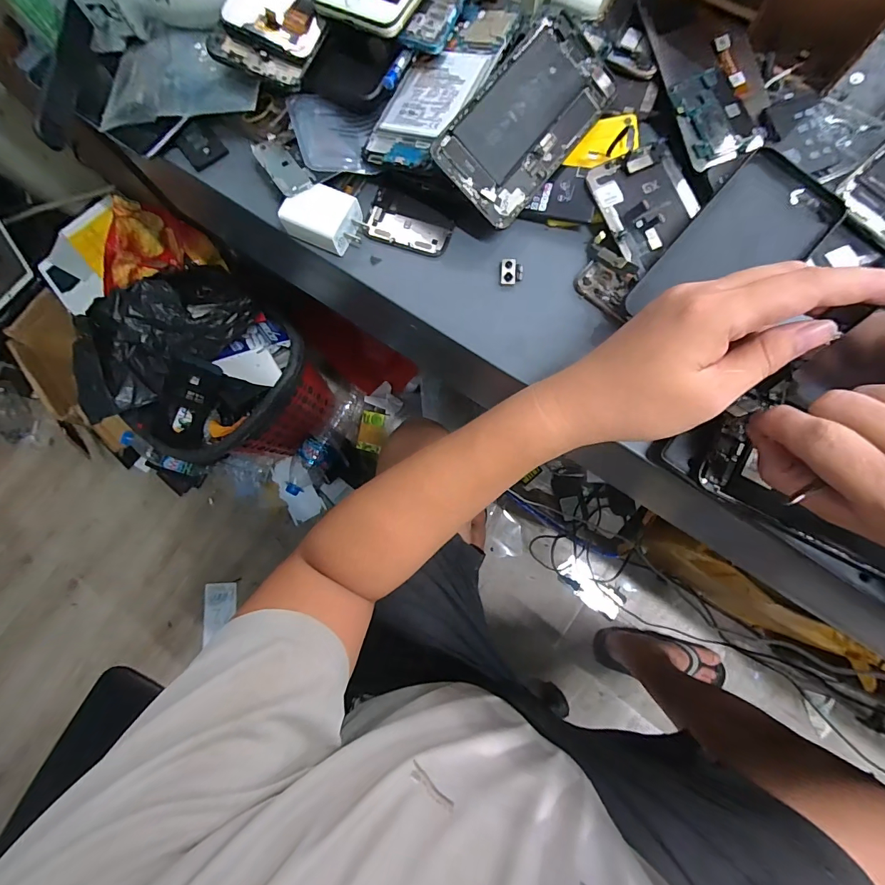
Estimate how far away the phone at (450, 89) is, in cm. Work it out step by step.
Edge pixels: (495, 9), (382, 165)
Physical size across the line of sight ≈ 14.7 cm
Apparent size = √((495 − 382)² + (165 − 9)²) = 193 px
Focal length ≈ 400 px
Distance = focal length × physical size / apparent size = 400 × 14.7 / 193 = 30.5 cm
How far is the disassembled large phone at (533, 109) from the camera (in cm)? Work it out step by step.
Edge pixels: (589, 43), (462, 193)
Physical size across the line of sight ≈ 14.6 cm
Apparent size = √((589 − 462)² + (193 − 43)²) = 197 px
Distance = focal length × physical size / apparent size = 400 × 14.6 / 197 = 29.6 cm
